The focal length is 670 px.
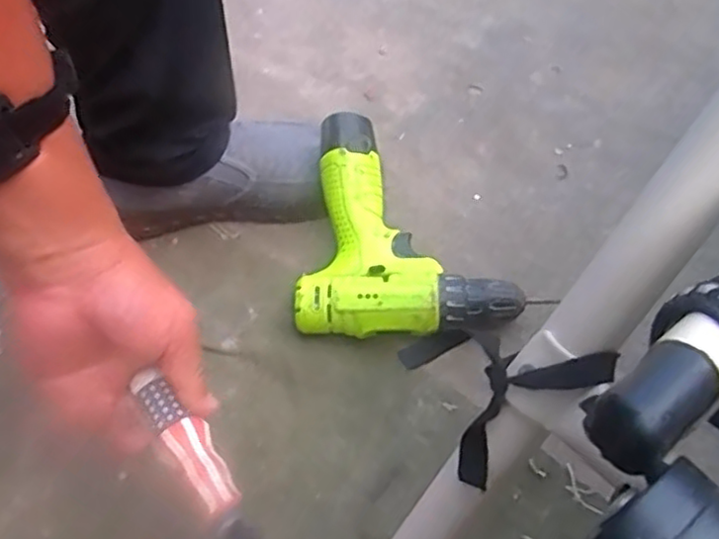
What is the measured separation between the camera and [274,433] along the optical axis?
52.0 centimetres

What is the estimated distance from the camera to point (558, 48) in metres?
0.717

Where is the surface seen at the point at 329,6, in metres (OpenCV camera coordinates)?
(-0.034, -0.310, 0.787)

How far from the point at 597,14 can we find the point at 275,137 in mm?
400

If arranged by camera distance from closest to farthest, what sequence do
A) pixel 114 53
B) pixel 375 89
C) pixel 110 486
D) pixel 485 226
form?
pixel 114 53 < pixel 110 486 < pixel 485 226 < pixel 375 89

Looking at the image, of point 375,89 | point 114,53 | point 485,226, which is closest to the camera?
point 114,53

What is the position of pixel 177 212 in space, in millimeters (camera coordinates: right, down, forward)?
(-161, -51, 602)

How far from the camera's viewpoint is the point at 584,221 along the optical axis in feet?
1.936

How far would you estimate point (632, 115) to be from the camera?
644mm

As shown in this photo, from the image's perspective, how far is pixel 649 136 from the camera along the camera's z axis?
619 millimetres

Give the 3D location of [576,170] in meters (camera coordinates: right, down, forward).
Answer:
(0.206, -0.094, 0.625)

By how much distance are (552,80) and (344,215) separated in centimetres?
30.6

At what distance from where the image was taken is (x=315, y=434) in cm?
51.1

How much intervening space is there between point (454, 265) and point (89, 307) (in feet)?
0.997

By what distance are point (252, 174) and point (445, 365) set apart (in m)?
0.232

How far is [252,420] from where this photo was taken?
0.531 metres

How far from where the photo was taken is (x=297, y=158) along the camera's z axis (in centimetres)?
60.9

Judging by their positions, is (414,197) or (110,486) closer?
(110,486)

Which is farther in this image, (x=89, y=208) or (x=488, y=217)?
(x=488, y=217)

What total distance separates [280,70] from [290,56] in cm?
2.1

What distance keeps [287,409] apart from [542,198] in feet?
0.976

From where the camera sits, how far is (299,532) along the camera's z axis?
473mm

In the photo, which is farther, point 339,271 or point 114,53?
point 339,271
